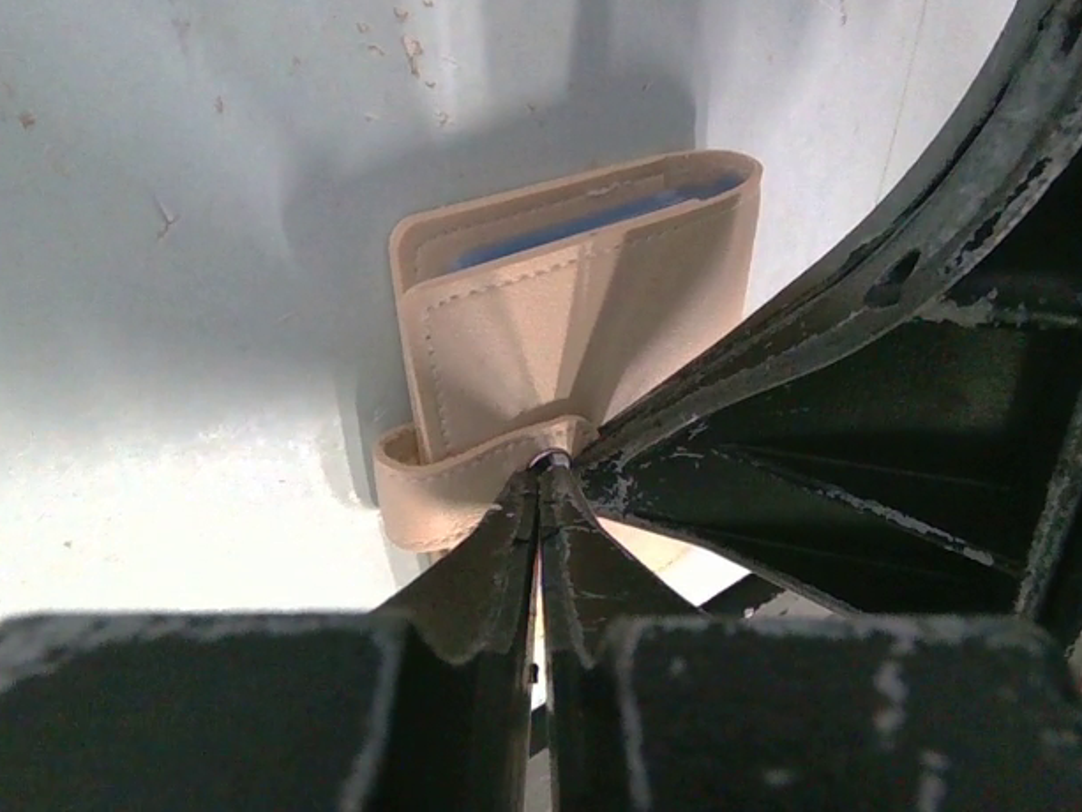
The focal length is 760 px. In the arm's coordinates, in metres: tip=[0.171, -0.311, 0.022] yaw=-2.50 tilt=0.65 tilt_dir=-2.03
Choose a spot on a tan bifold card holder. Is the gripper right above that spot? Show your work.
Tan bifold card holder: pixel (572, 278)
Where the gripper would land: (488, 441)
Error right in the image ≈ 0.009 m
Error up in the image ≈ 0.042 m
Image right, in the arm's axes = (cos(yaw), sin(yaw)) = (cos(-2.50), sin(-2.50)) = (-0.801, -0.598)
Image up, in the arm's axes = (-sin(yaw), cos(yaw)) = (0.598, -0.801)
Move = error right · image right + error up · image up = 0.009 · (-0.801, -0.598) + 0.042 · (0.598, -0.801) = (0.018, -0.039) m
Goal = tip + move = (0.171, -0.311) + (0.018, -0.039) = (0.189, -0.350) m
Distance to move = √(0.018² + (-0.039)²) = 0.043 m
Lined up (within 0.02 m)? 0.043 ≥ 0.02, so no
